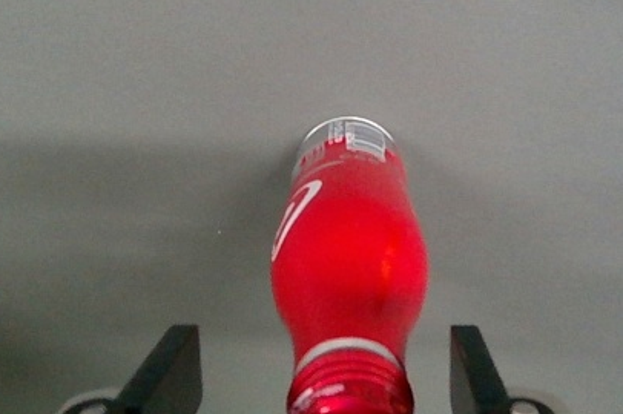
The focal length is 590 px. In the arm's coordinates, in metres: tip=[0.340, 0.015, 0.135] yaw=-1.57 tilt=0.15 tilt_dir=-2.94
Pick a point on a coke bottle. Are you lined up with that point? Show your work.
Coke bottle: pixel (347, 307)
Spot straight below the gripper: (316, 349)
Error right in the image ≈ 0.008 m
Error up in the image ≈ 0.015 m
Image right, in the arm's axes = (cos(yaw), sin(yaw)) = (cos(-1.57), sin(-1.57)) = (0.001, -1.000)
Image up, in the arm's axes = (-sin(yaw), cos(yaw)) = (1.000, 0.001)
Move = error right × image right + error up × image up = 0.008 × (0.001, -1.000) + 0.015 × (1.000, 0.001) = (0.015, -0.008) m
Goal = tip + move = (0.340, 0.015) + (0.015, -0.008) = (0.355, 0.007) m
Distance to move = √(0.015² + (-0.008)²) = 0.017 m
Lined up (within 0.02 m)? 0.017 < 0.02, so yes
